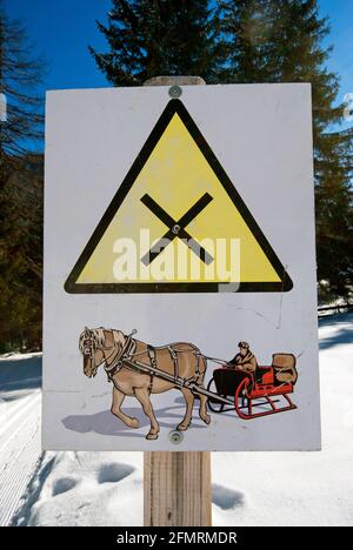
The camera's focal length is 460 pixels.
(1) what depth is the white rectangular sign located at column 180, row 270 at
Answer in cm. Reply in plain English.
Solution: Seen from the camera, the white rectangular sign located at column 180, row 270 lies at a depth of 69.0 cm.
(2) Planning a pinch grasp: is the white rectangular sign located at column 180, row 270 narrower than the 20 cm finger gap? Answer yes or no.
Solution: no
